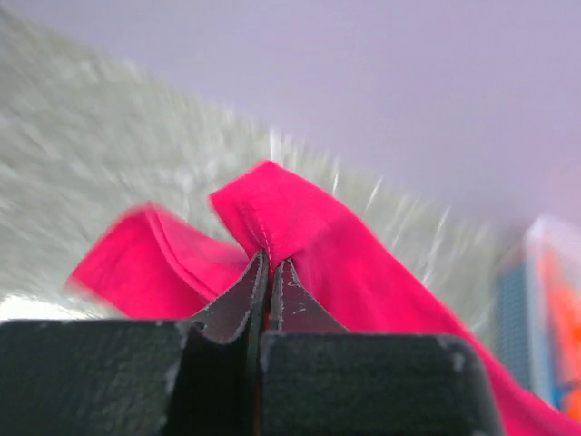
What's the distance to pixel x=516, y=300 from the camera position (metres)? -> It's about 0.581 m away.
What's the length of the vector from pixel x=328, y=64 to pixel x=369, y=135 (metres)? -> Somewhere around 0.137 m.
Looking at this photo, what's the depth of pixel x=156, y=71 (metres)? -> Roughly 0.540 m from the viewpoint.
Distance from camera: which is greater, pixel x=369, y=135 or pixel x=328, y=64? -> Farther: pixel x=369, y=135
